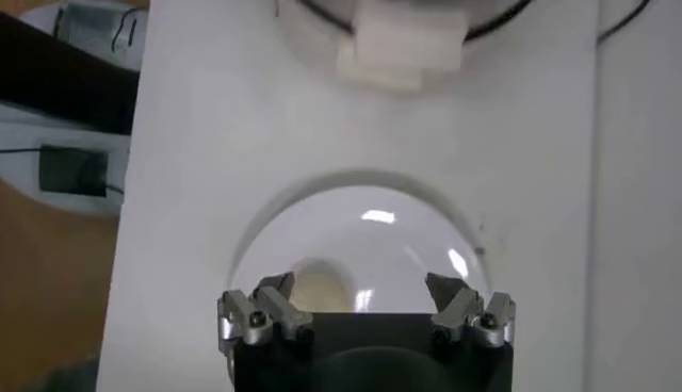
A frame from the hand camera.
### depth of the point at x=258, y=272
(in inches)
Maybe 15.6 in.

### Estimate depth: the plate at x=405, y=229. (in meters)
Looks like 0.418 m.

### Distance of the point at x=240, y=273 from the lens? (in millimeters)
Depth: 390 mm.

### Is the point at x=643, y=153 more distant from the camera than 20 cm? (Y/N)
Y.

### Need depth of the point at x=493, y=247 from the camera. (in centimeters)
43.6 cm or so.

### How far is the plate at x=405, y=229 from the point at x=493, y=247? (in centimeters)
About 11.8 cm, straight-line.

